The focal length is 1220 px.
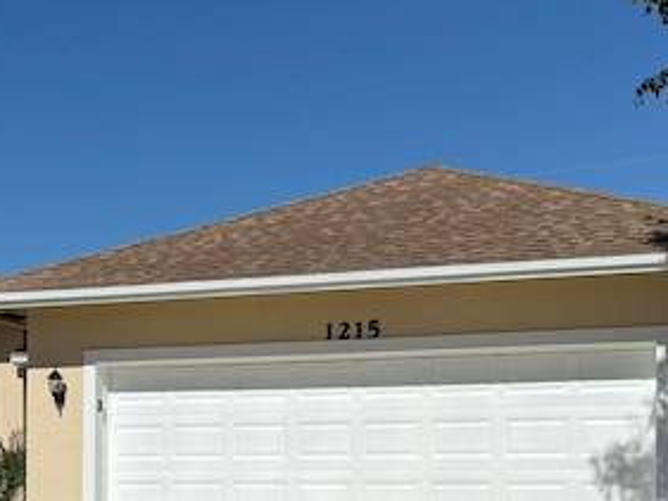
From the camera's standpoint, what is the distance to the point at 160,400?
12492mm

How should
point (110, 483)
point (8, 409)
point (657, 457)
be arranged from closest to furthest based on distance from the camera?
point (657, 457)
point (110, 483)
point (8, 409)

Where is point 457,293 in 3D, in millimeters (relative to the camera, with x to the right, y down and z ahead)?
(1149, 399, 11271)

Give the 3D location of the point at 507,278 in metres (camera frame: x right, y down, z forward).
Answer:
(1.54, 0.25, 10.73)

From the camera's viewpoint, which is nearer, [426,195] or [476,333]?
[476,333]

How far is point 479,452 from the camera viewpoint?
1120 centimetres

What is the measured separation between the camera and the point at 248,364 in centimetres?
1215

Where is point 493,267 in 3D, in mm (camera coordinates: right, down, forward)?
(1401, 148, 10672)

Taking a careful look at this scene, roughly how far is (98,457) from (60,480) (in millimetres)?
504

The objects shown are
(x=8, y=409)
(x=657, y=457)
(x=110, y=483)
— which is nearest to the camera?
(x=657, y=457)

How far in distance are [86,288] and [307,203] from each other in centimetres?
330

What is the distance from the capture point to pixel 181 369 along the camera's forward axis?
12.4 meters

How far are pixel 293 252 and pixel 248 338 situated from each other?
98cm

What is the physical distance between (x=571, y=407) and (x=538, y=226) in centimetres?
183

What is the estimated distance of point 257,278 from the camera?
37.8 ft

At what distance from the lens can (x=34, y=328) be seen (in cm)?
1293

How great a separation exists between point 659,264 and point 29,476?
22.4 ft

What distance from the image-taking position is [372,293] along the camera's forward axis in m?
11.6

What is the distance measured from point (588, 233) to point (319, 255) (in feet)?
8.60

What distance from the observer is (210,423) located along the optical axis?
12.3m

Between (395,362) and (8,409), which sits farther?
(8,409)

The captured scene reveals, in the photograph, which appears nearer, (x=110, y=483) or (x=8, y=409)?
(x=110, y=483)

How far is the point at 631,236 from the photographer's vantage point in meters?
10.9
